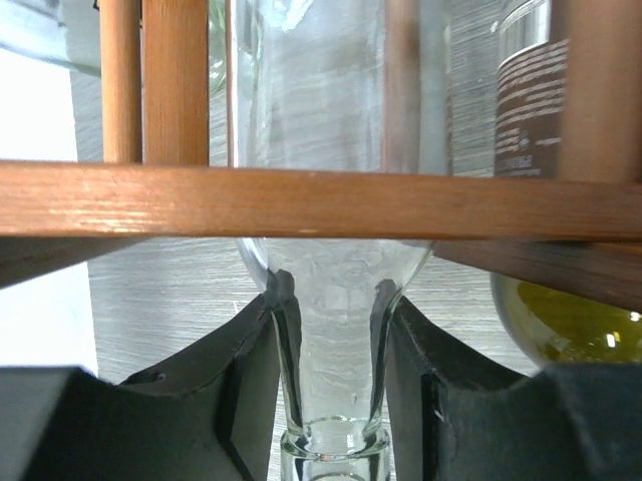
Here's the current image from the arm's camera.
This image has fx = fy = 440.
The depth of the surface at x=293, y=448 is 4.8 inches.
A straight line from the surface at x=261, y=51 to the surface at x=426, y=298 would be 7.3 inches long.
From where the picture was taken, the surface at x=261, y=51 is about 4.7 inches away.
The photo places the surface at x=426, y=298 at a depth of 10.3 inches.
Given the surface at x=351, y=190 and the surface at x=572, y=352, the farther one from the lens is the surface at x=572, y=352.
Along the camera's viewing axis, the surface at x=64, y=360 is 22.1 inches out.
